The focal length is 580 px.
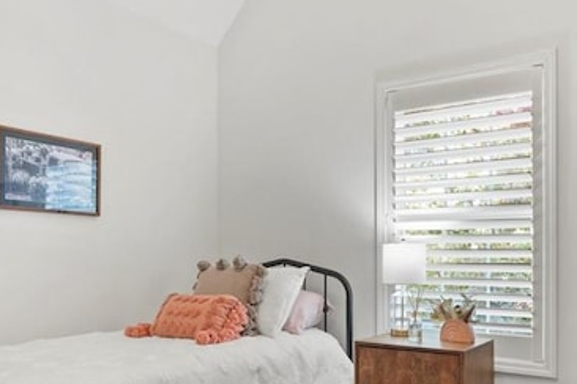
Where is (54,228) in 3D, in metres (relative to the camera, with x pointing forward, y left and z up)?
(3.37, 1.28, -0.22)

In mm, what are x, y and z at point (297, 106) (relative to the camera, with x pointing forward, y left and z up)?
(3939, -68, 561)

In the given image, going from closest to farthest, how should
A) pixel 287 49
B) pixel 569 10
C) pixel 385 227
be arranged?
1. pixel 569 10
2. pixel 385 227
3. pixel 287 49

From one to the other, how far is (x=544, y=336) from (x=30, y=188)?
2.80 meters

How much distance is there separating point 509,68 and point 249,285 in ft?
5.91

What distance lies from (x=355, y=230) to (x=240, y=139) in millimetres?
1193

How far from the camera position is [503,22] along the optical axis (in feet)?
10.1

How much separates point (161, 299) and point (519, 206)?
2374 millimetres

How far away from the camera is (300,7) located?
13.1 ft

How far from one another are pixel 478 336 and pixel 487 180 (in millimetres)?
844

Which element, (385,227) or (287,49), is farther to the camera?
(287,49)

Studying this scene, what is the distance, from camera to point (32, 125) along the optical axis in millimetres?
3329

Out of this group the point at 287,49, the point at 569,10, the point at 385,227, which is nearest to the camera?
the point at 569,10

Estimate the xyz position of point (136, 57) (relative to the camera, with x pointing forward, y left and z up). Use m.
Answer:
(3.93, 0.95, 0.84)

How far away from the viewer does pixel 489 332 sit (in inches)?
117

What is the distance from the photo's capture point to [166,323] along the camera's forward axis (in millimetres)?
2960

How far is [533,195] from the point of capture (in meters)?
2.89

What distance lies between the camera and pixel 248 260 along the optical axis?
4123 mm

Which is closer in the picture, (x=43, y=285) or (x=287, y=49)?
(x=43, y=285)

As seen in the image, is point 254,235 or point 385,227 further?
point 254,235

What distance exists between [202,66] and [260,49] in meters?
0.47

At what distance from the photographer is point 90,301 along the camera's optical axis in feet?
11.5

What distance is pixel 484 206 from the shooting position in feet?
10.0
